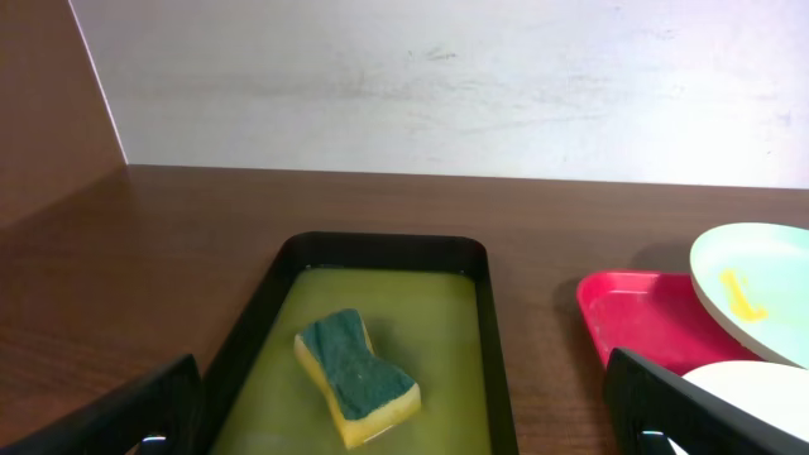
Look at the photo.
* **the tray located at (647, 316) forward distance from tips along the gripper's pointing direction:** 211 mm.
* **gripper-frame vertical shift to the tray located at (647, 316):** 149 mm down.
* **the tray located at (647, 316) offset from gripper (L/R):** 208 mm to the right.
